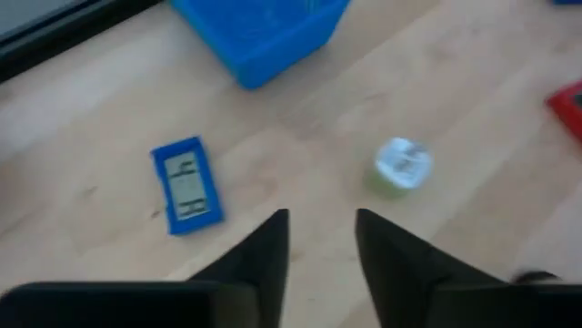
- If the gripper's shell got scuffed by the blue block at (x=186, y=185), which side, right or left in the camera's view, would the scuff least likely be on?
(A) left
(B) right
- B
- If only the gripper can be moved, which way, right or left, should it go in the camera image to line up with the disc at (x=402, y=166)?
(A) right
(B) left
- A
- For someone looking through this camera's viewfinder, is the blue block at (x=186, y=185) on their right or left?
(A) left
(B) right
- A
